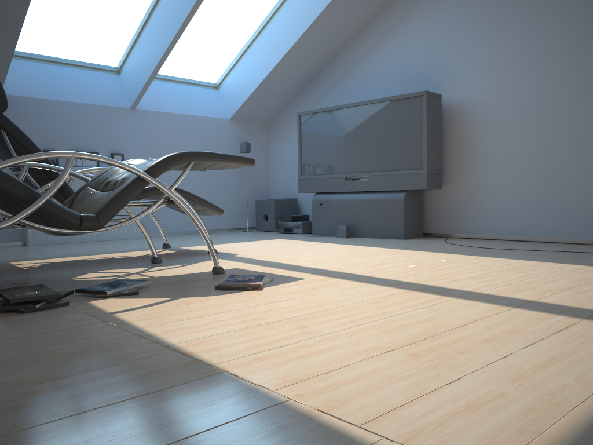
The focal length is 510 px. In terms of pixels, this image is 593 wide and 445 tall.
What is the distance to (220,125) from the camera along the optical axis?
676 cm

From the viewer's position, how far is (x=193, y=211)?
3979 millimetres

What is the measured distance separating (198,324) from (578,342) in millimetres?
1192

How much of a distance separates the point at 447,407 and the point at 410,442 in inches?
7.1

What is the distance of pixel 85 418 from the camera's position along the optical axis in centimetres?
103

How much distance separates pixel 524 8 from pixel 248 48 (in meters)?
3.26

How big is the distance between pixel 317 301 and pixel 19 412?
4.16 feet

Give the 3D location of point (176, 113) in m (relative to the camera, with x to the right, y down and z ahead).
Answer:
(-1.47, -1.34, 6.33)

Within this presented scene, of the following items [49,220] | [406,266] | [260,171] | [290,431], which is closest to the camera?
[290,431]

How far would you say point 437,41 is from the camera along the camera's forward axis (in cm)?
527

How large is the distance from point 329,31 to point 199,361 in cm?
522

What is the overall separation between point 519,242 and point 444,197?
36.8 inches

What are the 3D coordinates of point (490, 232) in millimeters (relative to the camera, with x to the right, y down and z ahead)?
(1866, 98, 4948)

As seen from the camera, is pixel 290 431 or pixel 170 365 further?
pixel 170 365

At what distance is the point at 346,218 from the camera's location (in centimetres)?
560

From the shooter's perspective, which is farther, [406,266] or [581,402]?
[406,266]

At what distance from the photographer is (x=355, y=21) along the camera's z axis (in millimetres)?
5875

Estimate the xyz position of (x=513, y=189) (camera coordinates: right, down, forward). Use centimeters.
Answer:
(201, -31, 476)

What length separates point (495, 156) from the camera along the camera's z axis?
16.0 ft

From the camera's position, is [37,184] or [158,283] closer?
[158,283]

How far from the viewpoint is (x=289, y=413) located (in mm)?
1031

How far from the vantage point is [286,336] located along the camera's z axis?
161 centimetres

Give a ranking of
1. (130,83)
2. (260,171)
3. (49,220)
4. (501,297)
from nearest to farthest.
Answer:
(501,297)
(49,220)
(130,83)
(260,171)
